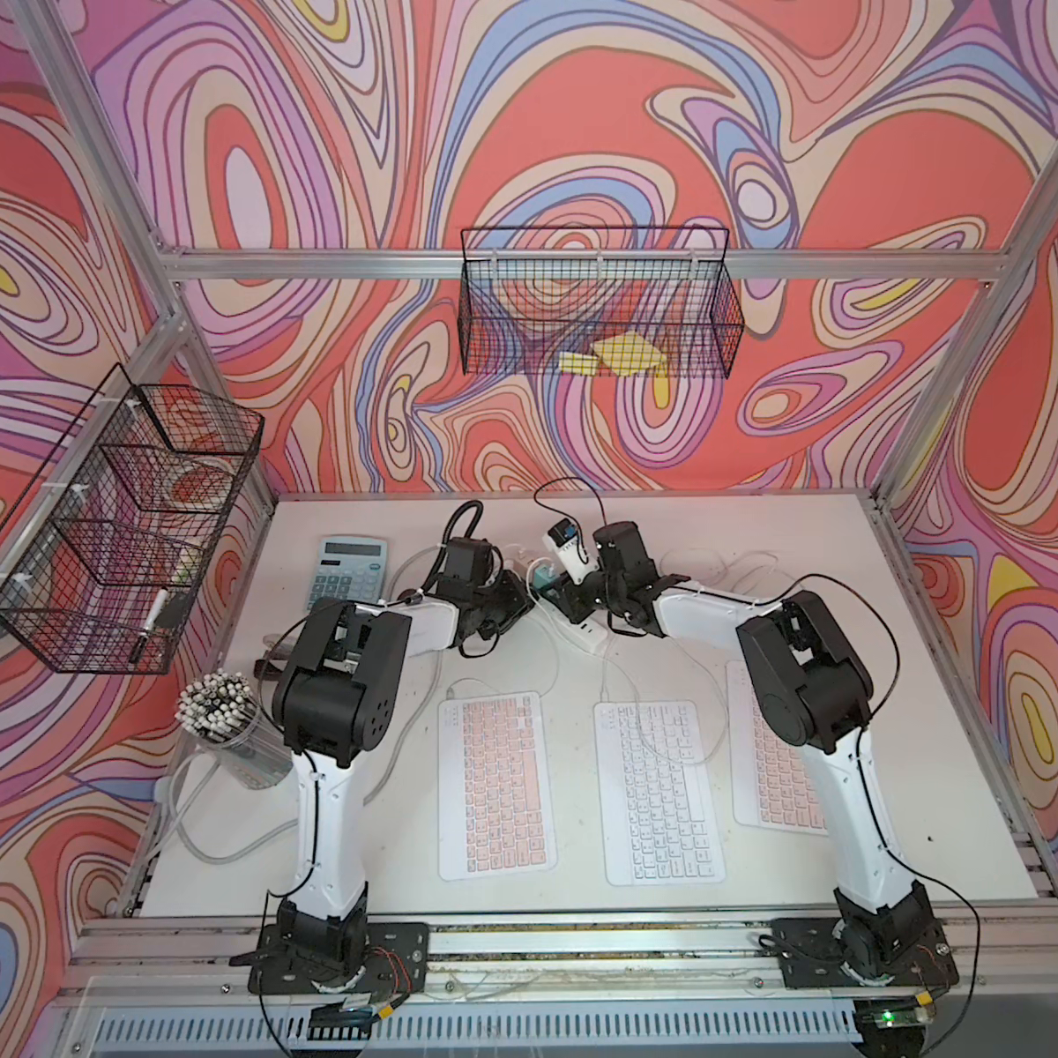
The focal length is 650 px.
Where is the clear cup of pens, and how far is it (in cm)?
(218, 708), 75.2 cm
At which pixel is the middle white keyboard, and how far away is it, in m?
(659, 827), 0.843 m
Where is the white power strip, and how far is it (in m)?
(592, 632), 1.013 m
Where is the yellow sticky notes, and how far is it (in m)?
(627, 353), 0.928 m
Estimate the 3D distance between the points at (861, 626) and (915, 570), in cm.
66.0
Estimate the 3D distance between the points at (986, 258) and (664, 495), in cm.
60.4
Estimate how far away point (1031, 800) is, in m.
0.911
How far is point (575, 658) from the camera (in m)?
1.018
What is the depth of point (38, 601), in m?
0.669
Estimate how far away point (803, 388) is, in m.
1.108
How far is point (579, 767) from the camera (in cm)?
89.9
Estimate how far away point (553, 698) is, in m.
0.965
